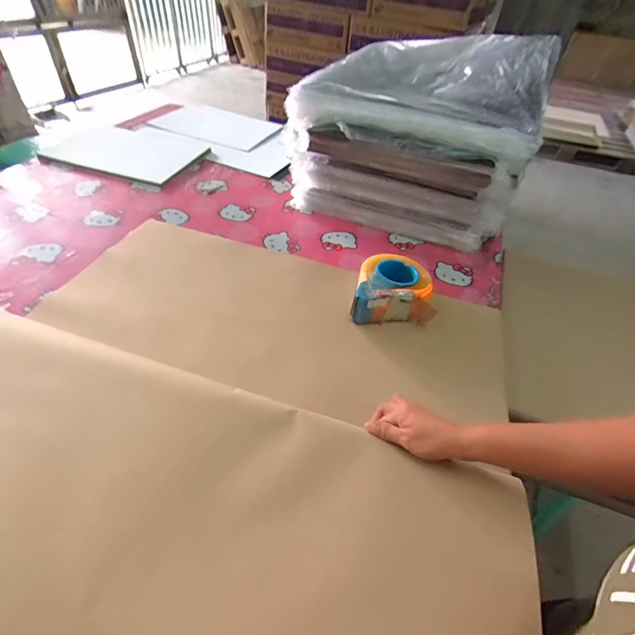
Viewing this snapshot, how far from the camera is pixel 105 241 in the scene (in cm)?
78.2

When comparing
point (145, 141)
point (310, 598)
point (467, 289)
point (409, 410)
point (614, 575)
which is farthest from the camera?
point (145, 141)

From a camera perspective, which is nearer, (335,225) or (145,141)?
(335,225)

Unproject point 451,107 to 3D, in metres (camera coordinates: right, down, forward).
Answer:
(0.277, -0.432, 0.771)

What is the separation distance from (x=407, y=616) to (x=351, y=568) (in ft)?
0.217

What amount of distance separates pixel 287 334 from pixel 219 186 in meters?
0.502

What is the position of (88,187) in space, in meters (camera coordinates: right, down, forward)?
(-0.548, -0.310, 0.894)

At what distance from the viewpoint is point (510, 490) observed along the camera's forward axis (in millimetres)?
435

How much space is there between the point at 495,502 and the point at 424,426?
11.2 centimetres

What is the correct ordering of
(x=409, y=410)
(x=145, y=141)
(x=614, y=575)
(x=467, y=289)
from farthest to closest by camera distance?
(x=145, y=141), (x=467, y=289), (x=409, y=410), (x=614, y=575)

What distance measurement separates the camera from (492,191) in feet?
2.491

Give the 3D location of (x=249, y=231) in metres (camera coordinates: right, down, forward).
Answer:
(-0.152, -0.193, 0.840)

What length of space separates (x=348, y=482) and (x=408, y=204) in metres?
0.611

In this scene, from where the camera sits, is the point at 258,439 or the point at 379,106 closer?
the point at 258,439

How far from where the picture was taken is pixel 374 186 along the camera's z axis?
82.5 centimetres

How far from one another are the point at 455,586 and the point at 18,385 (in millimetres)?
544

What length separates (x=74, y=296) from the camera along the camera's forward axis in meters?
0.639

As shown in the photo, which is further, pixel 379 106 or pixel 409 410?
pixel 379 106

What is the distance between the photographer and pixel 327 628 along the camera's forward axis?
362 millimetres

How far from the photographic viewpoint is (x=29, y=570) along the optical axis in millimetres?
349

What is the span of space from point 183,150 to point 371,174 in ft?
1.997

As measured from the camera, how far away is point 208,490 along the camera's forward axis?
412 millimetres

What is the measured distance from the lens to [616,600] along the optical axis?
224 millimetres
